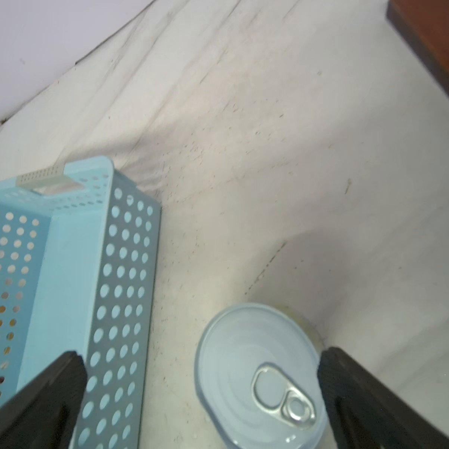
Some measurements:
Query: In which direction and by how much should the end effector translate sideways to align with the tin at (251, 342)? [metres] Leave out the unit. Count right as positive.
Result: 0.030
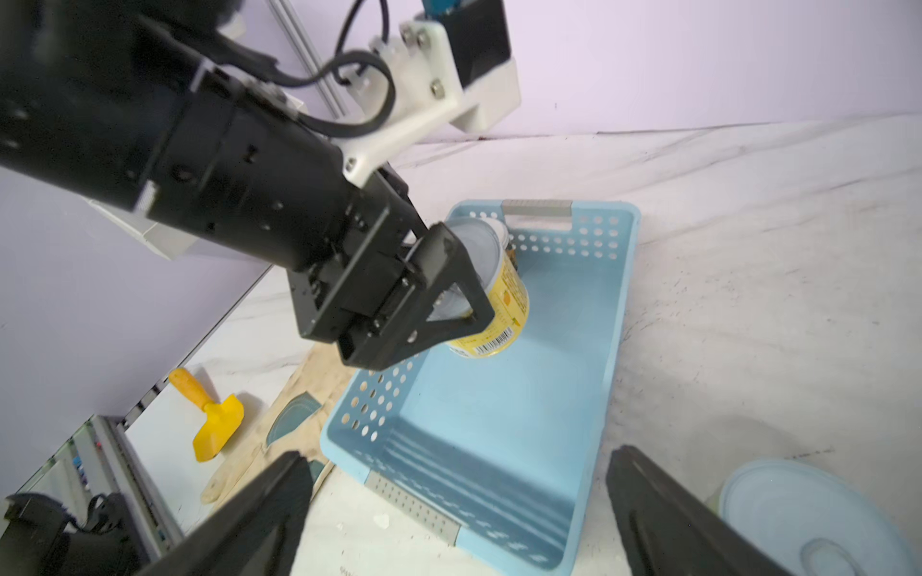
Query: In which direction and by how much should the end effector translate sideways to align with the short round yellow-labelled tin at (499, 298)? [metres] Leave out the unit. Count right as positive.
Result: 0.025
